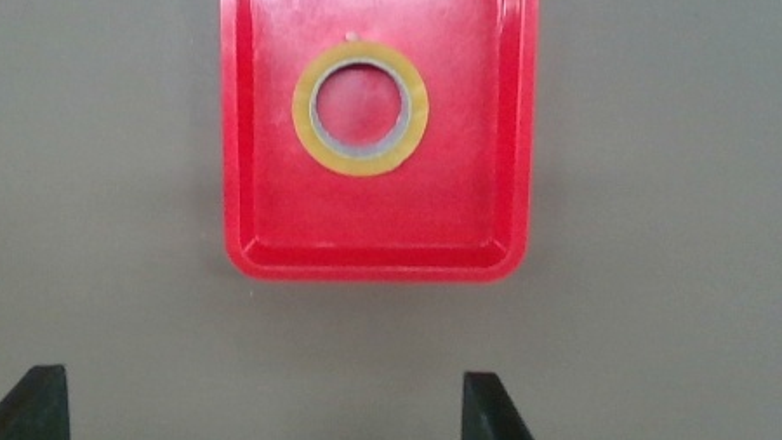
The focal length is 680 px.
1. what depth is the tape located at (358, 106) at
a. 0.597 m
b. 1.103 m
a
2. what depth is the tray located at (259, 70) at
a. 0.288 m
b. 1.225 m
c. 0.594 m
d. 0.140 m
c
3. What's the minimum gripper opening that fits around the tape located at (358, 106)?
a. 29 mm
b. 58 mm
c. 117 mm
c
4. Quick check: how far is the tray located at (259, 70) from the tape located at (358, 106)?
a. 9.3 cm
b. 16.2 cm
a
